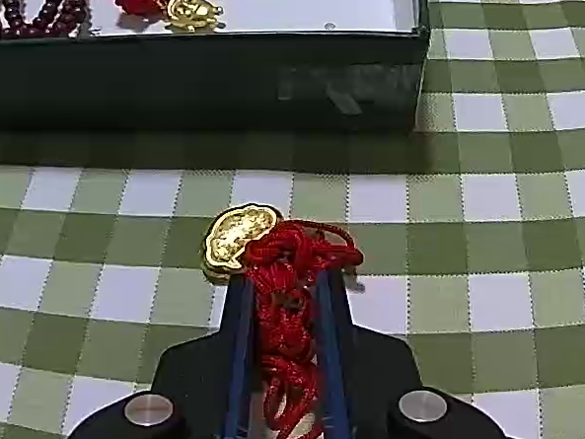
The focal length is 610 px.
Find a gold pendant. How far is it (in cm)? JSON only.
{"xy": [232, 247], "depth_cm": 13.8}
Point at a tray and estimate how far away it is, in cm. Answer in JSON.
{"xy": [52, 99], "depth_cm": 15.6}
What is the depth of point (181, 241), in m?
0.143
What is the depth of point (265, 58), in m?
0.138
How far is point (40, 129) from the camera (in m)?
0.168
